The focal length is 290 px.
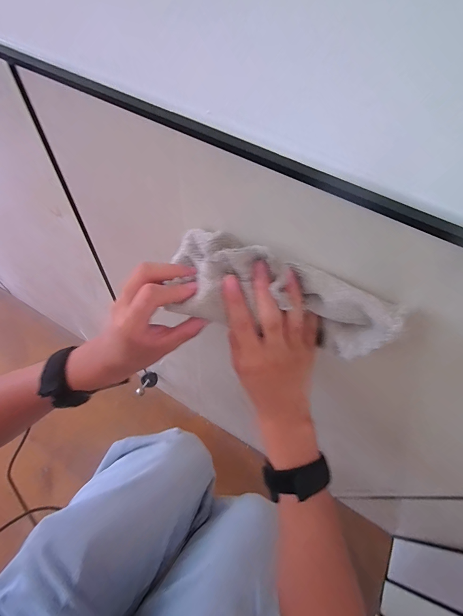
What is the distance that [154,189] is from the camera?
44.7cm

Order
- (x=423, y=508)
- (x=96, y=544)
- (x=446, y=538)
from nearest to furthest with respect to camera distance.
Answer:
(x=96, y=544), (x=446, y=538), (x=423, y=508)

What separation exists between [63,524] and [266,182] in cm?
57.7

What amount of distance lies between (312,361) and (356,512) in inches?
26.91

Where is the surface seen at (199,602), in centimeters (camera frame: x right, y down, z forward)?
(-4.0, 36.5, 36.3)

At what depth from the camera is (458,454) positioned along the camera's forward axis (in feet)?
1.30

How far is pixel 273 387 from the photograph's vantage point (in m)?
0.28

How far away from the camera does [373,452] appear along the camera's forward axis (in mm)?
523

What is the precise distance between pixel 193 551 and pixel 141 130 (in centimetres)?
57.1

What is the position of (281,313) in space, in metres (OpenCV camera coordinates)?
(0.041, 0.004, 0.239)

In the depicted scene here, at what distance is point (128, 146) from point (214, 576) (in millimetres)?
565

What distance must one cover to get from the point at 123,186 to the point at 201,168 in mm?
121

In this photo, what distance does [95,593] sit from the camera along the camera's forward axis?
36.4 centimetres

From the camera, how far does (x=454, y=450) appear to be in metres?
0.40

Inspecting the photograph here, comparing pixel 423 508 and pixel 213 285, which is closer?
pixel 213 285

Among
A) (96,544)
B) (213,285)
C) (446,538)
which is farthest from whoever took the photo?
(446,538)

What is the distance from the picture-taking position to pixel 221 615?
352 millimetres

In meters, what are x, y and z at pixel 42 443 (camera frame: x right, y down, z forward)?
(-0.499, 0.360, 0.775)

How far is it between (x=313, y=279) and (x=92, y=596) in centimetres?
46.6

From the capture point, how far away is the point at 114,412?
847 mm

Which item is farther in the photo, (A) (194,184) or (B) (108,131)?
(A) (194,184)

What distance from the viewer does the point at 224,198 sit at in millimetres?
498

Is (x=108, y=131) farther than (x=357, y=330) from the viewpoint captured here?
Yes
